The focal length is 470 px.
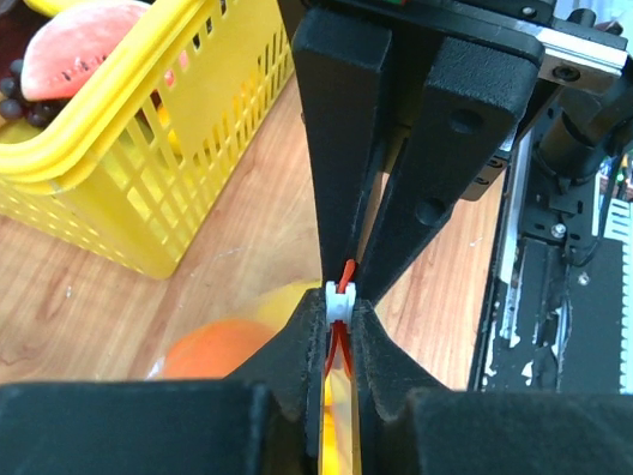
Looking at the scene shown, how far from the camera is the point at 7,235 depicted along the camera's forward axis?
0.44 meters

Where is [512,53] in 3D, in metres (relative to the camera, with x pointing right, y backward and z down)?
(0.040, -0.094, -0.038)

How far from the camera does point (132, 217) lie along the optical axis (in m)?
0.30

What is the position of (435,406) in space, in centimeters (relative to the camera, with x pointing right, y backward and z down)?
(0.9, -3.3, 1.2)

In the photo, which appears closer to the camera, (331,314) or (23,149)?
(331,314)

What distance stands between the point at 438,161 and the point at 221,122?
0.29m

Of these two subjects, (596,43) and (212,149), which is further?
(212,149)

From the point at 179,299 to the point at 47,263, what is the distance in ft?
0.41

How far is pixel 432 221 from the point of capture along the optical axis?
0.13 metres

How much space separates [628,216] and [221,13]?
0.43 m

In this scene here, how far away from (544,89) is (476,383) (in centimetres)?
31.6

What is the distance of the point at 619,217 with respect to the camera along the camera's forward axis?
0.46 metres

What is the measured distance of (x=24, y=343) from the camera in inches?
15.58

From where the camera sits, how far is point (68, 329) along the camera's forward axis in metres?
0.40

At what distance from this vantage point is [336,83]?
0.10 meters

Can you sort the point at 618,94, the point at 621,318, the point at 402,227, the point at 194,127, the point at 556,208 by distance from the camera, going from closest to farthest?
the point at 402,227
the point at 194,127
the point at 618,94
the point at 621,318
the point at 556,208

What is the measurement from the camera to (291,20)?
0.11 m

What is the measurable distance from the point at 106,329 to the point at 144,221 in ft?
0.46

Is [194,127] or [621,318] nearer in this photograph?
[194,127]

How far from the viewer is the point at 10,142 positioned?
0.46 meters

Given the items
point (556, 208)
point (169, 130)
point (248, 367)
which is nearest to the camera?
point (248, 367)

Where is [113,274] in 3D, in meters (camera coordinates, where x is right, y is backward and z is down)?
(-0.180, -0.423, 0.033)

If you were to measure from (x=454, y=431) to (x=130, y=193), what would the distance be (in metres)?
0.30
